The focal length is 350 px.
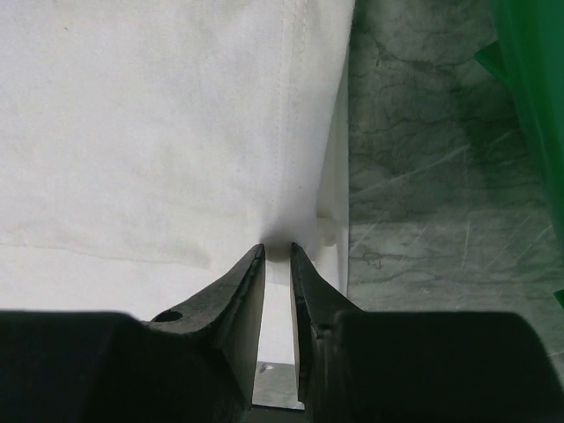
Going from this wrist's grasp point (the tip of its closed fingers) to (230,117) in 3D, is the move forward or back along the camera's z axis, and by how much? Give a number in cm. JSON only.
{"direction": "back", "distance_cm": 1.9}

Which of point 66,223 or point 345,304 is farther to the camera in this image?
point 66,223

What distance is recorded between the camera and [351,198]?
15.2 cm

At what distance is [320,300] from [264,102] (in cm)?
7.3

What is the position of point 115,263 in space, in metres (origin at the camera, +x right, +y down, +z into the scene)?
(-0.098, 0.030, 0.193)

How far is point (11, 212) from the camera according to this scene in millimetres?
171

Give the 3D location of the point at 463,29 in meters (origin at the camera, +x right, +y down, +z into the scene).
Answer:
(0.054, -0.056, 0.106)

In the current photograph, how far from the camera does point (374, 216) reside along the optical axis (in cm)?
15.7

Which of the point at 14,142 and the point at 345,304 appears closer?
the point at 345,304

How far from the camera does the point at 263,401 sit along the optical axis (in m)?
0.300

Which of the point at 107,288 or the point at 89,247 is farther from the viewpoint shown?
the point at 107,288

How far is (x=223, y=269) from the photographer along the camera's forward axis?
7.26 inches

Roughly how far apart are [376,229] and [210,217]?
7.8cm

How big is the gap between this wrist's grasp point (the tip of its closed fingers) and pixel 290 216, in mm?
18

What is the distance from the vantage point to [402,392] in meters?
0.029

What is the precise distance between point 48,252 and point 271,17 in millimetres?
178

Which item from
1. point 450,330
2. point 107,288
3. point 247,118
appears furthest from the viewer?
point 107,288

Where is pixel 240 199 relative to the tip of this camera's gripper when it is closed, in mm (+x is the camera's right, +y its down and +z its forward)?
(-16, -23, 5)

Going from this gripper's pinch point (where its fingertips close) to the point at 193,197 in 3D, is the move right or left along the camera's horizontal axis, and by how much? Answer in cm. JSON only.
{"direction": "left", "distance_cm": 3.8}

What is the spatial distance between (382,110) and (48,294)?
232 millimetres

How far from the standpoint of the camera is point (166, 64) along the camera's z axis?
118 millimetres

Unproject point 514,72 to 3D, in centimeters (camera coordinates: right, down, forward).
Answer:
(4.0, -2.4, 6.1)

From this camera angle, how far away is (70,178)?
153 mm

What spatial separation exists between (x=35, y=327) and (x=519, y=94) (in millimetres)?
81

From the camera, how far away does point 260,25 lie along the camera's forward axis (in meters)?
0.107

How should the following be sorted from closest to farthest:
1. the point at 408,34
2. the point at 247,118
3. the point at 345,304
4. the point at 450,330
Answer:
the point at 450,330 < the point at 345,304 < the point at 408,34 < the point at 247,118
